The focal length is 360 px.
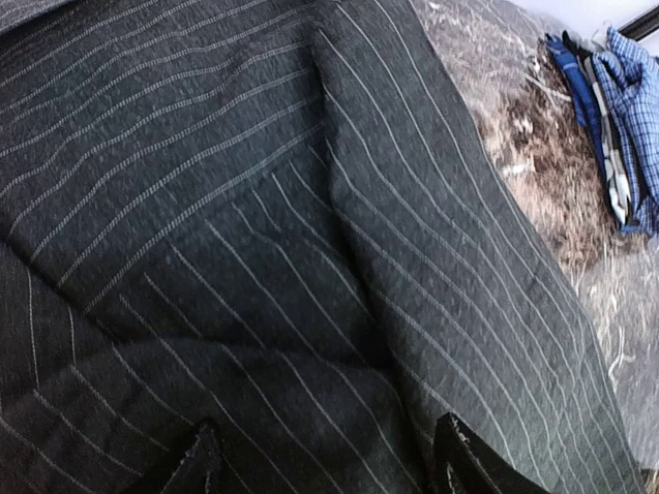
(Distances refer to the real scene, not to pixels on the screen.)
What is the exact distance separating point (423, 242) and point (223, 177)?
7.3 cm

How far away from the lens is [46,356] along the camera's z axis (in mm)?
79

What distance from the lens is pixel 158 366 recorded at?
90mm

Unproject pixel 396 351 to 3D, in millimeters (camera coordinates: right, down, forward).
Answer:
(22, 34, 109)

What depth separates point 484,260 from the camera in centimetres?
13.0

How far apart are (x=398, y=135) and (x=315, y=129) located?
0.109 ft

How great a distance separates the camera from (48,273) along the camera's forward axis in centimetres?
8.6

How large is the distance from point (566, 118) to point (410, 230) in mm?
260

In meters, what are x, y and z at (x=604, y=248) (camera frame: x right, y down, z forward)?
(0.230, 0.001, 0.236)

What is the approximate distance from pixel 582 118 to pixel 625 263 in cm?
14.5

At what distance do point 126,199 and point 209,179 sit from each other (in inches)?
1.15

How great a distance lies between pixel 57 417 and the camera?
0.072m

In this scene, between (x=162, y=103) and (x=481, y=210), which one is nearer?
(x=162, y=103)

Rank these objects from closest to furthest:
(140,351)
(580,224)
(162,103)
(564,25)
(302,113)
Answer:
1. (140,351)
2. (162,103)
3. (302,113)
4. (580,224)
5. (564,25)

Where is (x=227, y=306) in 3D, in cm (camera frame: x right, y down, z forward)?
(-3.2, 1.9, 10.8)

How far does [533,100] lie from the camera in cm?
23.5

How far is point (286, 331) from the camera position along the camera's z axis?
0.111 metres

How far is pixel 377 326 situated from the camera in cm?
11.9

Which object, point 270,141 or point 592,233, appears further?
point 592,233

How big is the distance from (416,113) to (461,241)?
0.054 m

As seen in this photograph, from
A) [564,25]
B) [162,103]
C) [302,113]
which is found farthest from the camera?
[564,25]

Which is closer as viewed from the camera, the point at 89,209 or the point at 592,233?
the point at 89,209

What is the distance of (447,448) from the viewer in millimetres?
71
